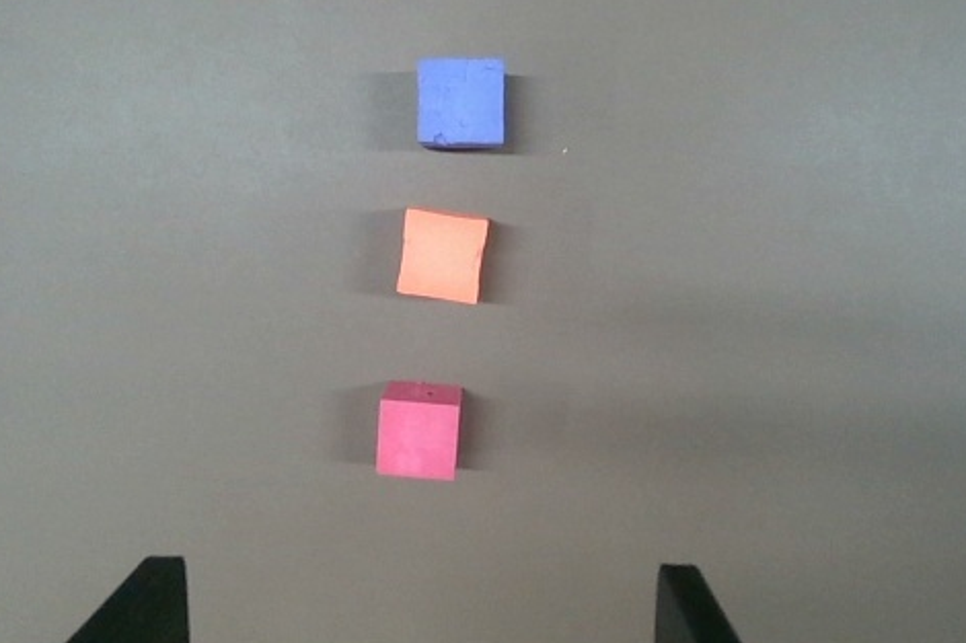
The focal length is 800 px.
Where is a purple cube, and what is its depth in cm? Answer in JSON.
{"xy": [459, 89], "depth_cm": 56.2}
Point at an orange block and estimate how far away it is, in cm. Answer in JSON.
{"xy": [440, 239], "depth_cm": 59.0}
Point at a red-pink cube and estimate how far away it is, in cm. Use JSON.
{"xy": [418, 411], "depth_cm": 60.0}
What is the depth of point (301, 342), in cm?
64.8
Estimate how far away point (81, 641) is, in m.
0.118
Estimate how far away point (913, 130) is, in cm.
62.3
